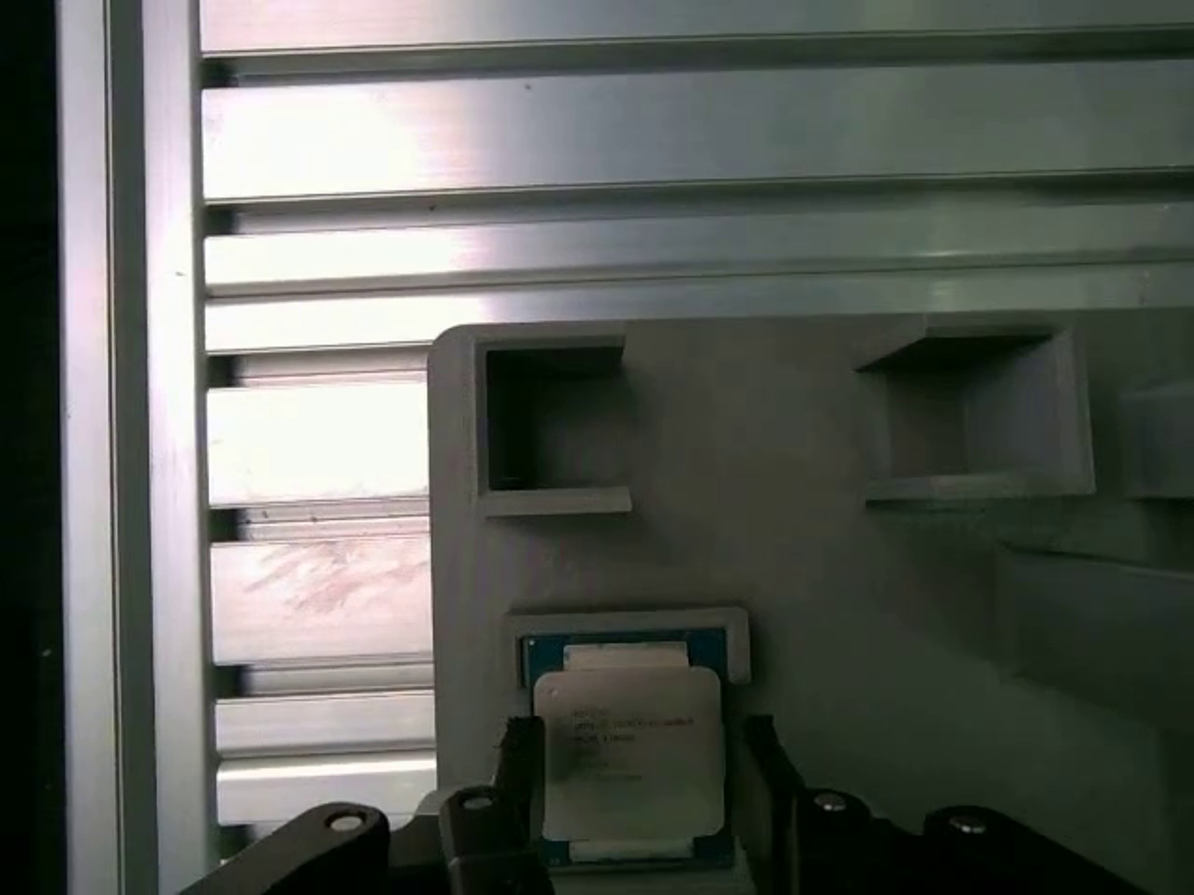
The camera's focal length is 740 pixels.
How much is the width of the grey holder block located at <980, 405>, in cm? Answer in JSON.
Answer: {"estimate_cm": 4.8}
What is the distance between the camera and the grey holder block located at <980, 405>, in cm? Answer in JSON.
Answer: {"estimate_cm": 17.8}
